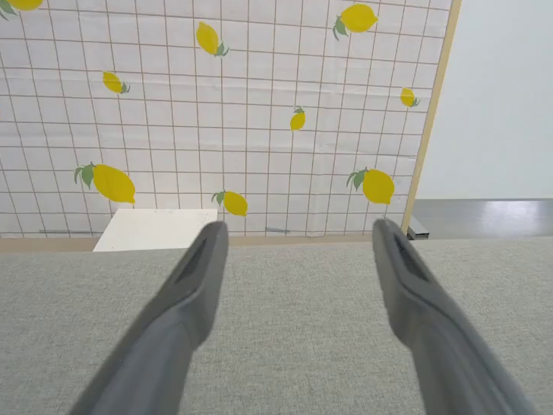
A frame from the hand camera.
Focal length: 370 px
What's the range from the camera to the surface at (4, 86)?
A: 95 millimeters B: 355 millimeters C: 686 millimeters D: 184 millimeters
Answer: C
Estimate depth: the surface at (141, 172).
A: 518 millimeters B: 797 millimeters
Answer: B
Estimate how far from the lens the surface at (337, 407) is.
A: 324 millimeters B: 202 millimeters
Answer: B
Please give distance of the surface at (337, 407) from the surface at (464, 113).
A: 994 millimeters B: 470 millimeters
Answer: A
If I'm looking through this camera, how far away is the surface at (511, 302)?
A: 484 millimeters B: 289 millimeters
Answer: B
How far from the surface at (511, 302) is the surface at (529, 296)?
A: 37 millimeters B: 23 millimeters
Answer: B
